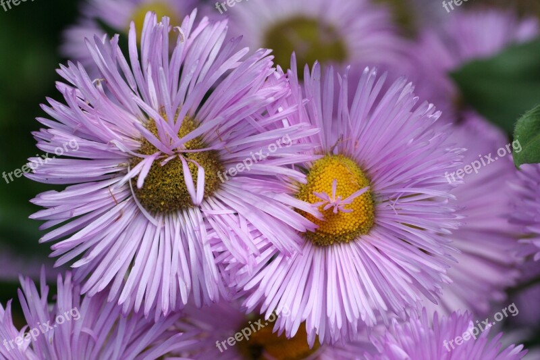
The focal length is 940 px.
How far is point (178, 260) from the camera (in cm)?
13.9
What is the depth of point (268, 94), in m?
0.133
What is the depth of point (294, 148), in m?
0.135
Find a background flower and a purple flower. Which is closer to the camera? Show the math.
Background flower: at (482, 221), depth ≈ 18.3 cm
Purple flower: at (169, 165), depth ≈ 14.3 cm
Depths: 14.3 < 18.3
Closer to the camera: purple flower
